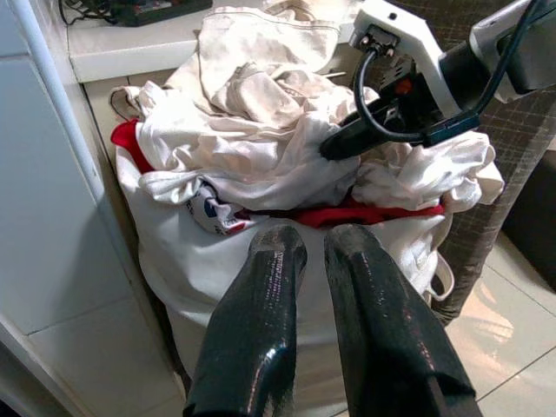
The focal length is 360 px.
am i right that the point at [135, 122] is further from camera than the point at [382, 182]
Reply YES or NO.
YES
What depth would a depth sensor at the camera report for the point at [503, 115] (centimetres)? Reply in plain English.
The camera is separated from the point at [503, 115] by 46.4 cm.
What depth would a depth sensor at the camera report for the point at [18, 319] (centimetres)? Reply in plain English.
Measured from the camera, the point at [18, 319] is 38.0 cm away.
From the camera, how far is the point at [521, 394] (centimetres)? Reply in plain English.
Seen from the camera, the point at [521, 394] lies at a depth of 79.6 cm.
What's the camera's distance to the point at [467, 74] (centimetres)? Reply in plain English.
The range from the camera to the point at [467, 74] is 23.8 cm.
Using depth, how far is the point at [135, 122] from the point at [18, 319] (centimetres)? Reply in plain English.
The distance of the point at [135, 122] from the point at [18, 319] is about 24.8 cm.
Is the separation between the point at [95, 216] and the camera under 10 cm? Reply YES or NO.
NO
